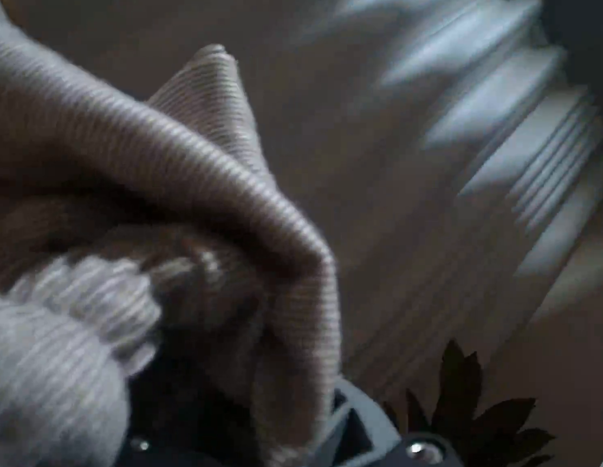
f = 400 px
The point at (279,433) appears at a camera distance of 7.3 cm.
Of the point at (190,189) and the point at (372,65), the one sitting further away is the point at (372,65).
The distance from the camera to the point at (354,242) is 101.7 cm.
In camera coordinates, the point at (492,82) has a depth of 134.6 cm.
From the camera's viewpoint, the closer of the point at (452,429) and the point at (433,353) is the point at (452,429).
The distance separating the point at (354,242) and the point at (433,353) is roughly 40.4 cm.
